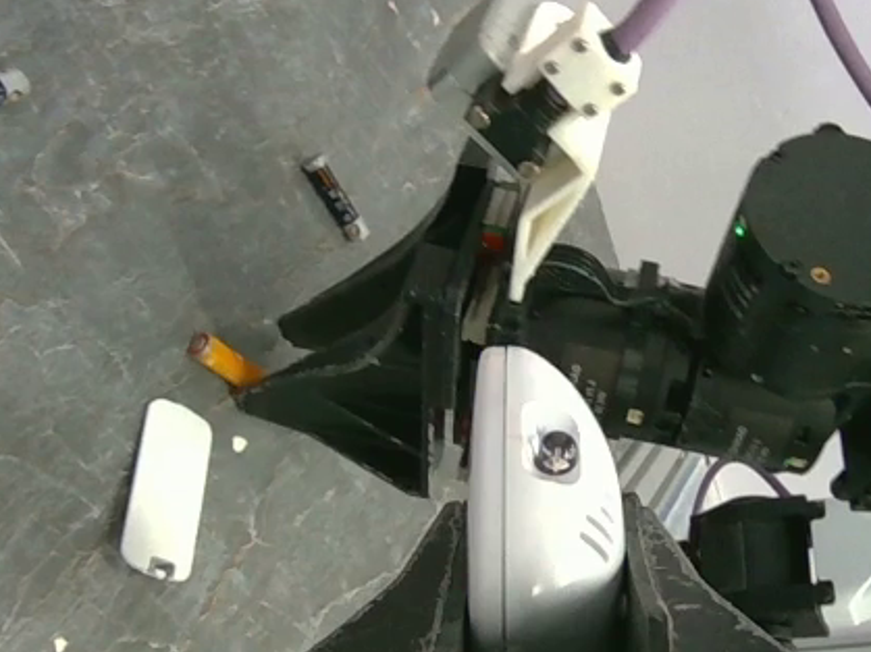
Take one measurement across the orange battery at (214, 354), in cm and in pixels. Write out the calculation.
Actual size ≈ 2.9 cm
Endpoints: (192, 339), (255, 383)
Size in the image = √((255 - 192)² + (383 - 339)²) = 77 px
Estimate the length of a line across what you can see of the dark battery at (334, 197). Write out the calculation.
Actual size ≈ 4.2 cm
Endpoints: (311, 158), (360, 240)
Size in the image = √((360 - 311)² + (240 - 158)²) = 96 px
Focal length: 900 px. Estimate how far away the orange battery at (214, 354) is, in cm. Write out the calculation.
Distance = focal length × actual size / size in the image = 900 × 2.9 / 77 = 33.9 cm
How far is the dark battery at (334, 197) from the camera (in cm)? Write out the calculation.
Distance = focal length × actual size / size in the image = 900 × 4.2 / 96 = 39.4 cm
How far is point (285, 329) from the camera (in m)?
0.355
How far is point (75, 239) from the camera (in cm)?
28.8
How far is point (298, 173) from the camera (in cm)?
39.6
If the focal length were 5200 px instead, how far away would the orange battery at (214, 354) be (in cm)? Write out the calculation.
Distance = focal length × actual size / size in the image = 5200 × 2.9 / 77 = 195.8 cm
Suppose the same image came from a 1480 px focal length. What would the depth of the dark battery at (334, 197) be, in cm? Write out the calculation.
Distance = focal length × actual size / size in the image = 1480 × 4.2 / 96 = 64.8 cm
